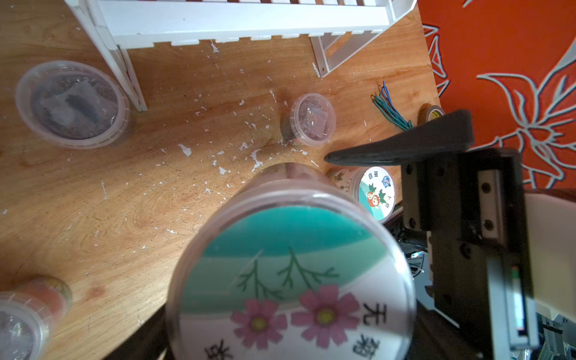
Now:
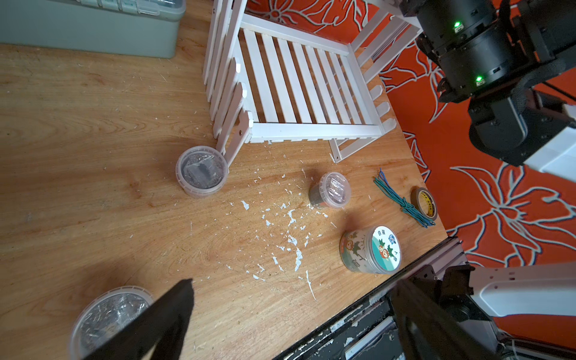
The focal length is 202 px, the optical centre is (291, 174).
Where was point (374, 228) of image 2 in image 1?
[364, 170]
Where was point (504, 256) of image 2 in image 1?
hidden
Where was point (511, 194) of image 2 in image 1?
[551, 109]
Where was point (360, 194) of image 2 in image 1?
[353, 121]
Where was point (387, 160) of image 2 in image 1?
[395, 68]
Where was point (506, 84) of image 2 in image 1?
moved
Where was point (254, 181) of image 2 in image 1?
[196, 114]
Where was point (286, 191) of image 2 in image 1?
[246, 125]
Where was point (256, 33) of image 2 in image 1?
out of view
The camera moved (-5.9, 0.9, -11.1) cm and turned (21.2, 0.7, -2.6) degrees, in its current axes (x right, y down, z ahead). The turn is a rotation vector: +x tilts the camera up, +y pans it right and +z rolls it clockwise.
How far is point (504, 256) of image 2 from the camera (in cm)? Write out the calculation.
Same point in image 1: hidden, so can't triangulate
Depth ≈ 58.6 cm
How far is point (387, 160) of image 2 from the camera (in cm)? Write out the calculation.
Same point in image 1: (395, 68)
Lens distortion: small, but non-square pixels can throw off triangulation
Depth ≈ 63.1 cm
